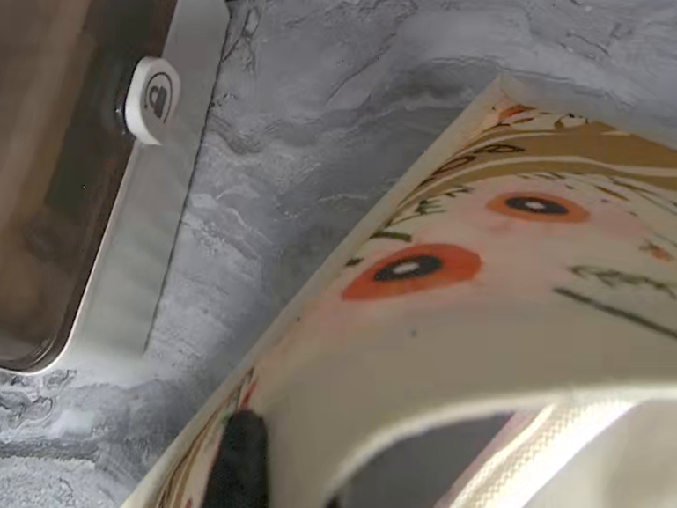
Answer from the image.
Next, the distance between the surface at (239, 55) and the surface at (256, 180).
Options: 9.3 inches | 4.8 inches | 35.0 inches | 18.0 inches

4.8 inches

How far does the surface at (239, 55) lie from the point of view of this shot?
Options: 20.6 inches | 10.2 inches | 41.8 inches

20.6 inches

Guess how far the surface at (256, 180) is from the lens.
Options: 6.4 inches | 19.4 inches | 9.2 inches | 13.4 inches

19.4 inches

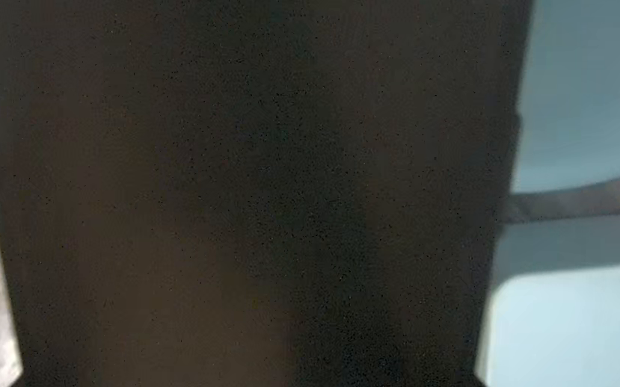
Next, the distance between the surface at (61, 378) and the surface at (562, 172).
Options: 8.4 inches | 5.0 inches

5.0 inches

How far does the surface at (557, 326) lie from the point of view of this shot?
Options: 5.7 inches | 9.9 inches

5.7 inches

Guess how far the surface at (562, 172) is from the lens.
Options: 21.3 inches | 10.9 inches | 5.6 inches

5.6 inches

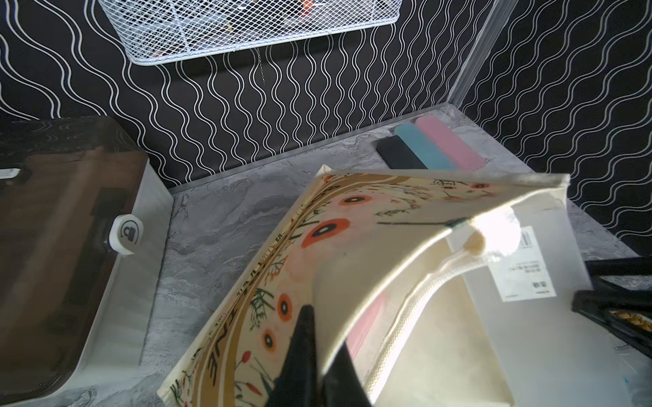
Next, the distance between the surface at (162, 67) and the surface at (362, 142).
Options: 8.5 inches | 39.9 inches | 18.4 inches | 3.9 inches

18.4 inches

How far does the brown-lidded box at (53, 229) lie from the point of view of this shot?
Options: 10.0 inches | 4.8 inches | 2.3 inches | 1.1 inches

10.0 inches

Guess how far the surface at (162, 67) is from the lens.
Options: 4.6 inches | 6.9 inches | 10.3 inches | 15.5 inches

15.5 inches

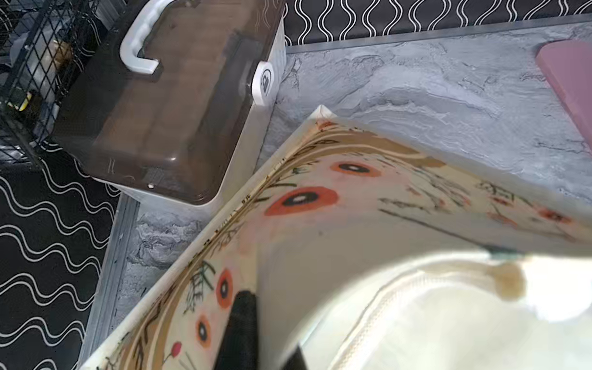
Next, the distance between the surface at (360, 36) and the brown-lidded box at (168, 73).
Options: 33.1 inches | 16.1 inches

16.1 inches

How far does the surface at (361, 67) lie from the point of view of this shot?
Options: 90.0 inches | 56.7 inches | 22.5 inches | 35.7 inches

22.5 inches

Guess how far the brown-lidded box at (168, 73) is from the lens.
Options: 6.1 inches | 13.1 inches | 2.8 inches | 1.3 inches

13.1 inches

